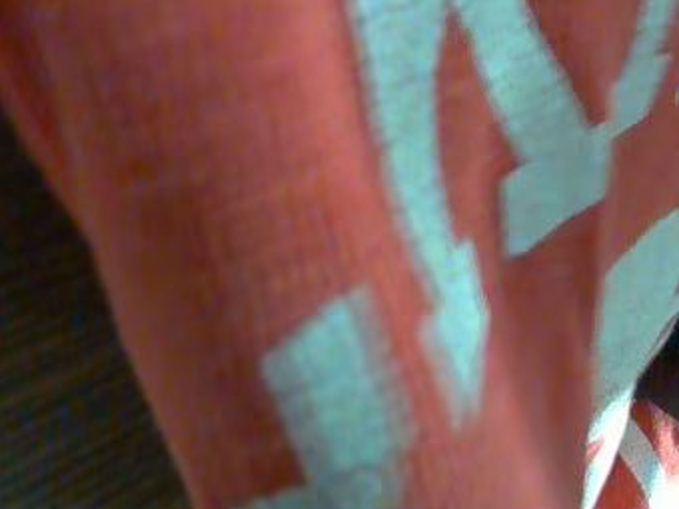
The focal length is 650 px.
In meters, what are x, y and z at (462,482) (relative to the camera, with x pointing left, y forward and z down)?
(-0.012, 0.062, 0.023)

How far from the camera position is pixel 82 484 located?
7.5 cm

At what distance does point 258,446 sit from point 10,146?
0.033m

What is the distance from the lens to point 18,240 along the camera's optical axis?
0.206ft

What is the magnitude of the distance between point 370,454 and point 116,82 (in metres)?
0.037

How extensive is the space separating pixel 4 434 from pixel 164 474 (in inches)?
0.76

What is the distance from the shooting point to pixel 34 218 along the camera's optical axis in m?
0.063

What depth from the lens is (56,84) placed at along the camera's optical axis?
0.055 metres

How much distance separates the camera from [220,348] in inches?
2.24

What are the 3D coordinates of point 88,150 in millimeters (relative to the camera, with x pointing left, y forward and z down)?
(20, 56, -8)

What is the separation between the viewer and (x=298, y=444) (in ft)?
0.189

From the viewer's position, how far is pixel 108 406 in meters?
0.074

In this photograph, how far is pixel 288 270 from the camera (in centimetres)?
5.6

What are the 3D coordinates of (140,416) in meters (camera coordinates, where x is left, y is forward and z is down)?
(0.022, 0.076, 0.018)

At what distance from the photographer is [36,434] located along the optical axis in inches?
2.77
